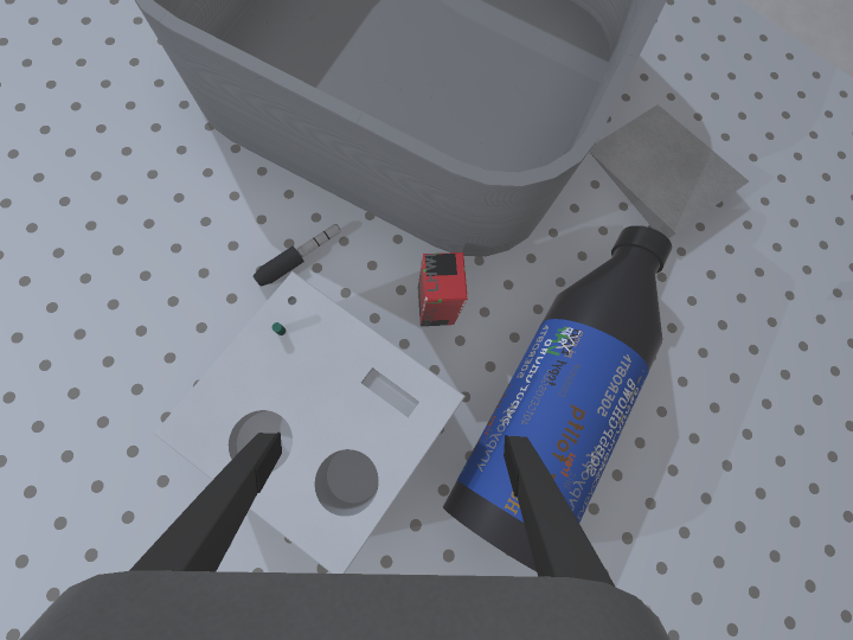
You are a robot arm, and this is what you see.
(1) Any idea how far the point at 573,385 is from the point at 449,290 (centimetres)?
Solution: 7.5 centimetres
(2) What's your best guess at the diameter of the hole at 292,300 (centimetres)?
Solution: 0.4 centimetres
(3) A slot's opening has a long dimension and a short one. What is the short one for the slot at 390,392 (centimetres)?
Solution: 0.9 centimetres
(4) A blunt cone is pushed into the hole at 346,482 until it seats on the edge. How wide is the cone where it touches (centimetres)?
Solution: 2.7 centimetres
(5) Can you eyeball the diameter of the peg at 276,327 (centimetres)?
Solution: 0.4 centimetres
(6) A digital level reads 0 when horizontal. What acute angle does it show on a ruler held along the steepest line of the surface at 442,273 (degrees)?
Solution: 0°
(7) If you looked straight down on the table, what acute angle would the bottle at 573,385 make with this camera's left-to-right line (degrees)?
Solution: 59°
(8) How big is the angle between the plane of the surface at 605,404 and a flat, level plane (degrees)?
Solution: 17°
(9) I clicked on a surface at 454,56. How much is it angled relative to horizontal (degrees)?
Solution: 0°
